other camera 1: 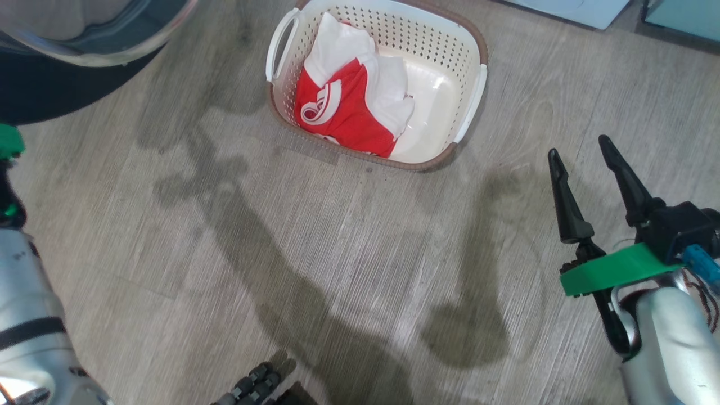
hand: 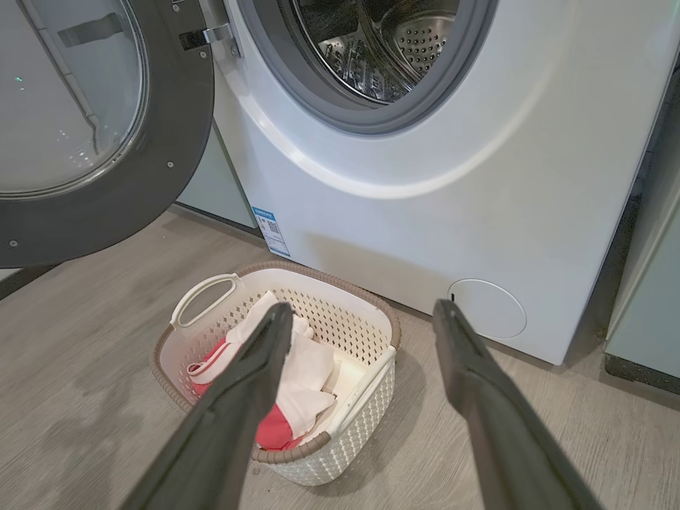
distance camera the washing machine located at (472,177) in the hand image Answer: 35.8cm, roughly.
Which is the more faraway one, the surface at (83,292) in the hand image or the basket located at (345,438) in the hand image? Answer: Farther: the surface at (83,292) in the hand image
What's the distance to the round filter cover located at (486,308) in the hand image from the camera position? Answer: I'd estimate 46.6cm.
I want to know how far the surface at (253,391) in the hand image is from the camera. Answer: I'd say 7.3cm.
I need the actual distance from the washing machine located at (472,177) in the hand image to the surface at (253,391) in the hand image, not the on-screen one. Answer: Best guess: 34.4cm.
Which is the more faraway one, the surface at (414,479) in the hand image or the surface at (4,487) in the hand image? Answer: The surface at (4,487) in the hand image, it's more distant.
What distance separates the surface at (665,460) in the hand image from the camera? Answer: The depth is 36.1cm.
